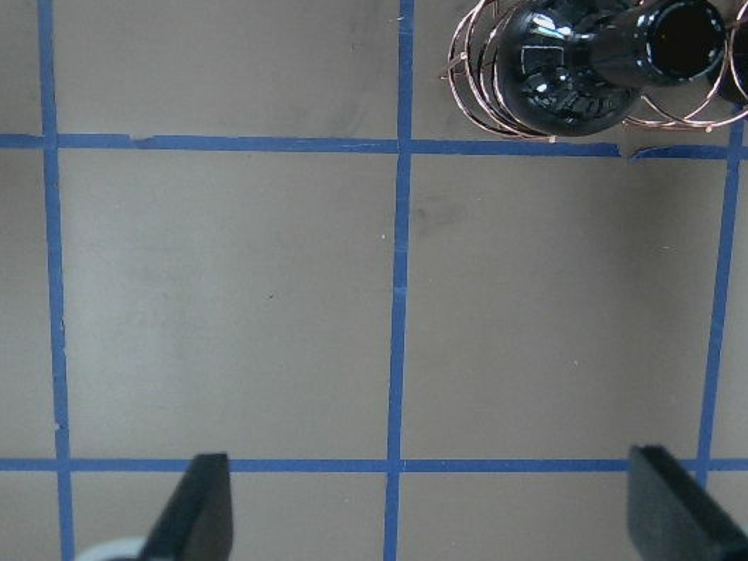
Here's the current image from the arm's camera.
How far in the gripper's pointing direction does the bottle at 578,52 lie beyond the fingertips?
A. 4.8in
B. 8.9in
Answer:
A
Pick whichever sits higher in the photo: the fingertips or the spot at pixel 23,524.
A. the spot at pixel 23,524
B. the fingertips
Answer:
B
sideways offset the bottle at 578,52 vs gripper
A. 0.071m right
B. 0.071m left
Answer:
A
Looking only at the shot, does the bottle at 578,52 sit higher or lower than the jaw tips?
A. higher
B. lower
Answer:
A
